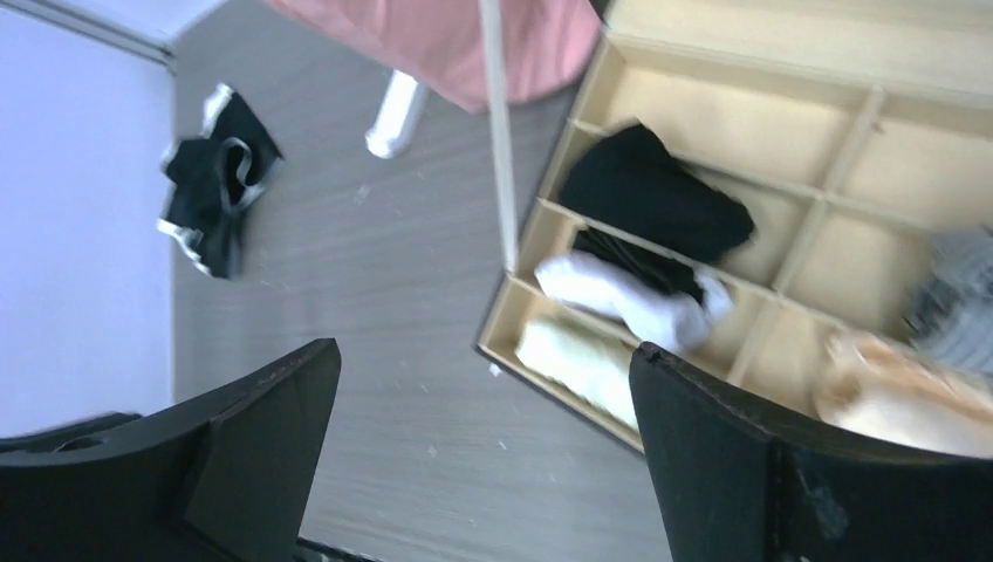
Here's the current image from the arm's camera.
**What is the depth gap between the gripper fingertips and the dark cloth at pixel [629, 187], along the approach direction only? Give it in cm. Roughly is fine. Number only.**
15

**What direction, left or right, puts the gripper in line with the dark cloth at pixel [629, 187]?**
right

